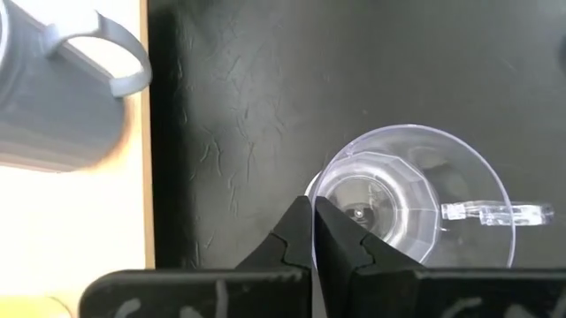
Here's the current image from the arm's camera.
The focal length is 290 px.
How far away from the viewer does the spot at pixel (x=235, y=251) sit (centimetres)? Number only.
22.6

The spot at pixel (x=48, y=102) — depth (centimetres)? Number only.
14.4

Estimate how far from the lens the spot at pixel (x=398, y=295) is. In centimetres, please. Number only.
4.1

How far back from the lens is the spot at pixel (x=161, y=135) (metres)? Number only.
0.254

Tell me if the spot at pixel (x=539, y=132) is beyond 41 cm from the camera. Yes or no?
no

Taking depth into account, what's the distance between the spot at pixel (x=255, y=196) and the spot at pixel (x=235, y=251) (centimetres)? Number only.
4.5

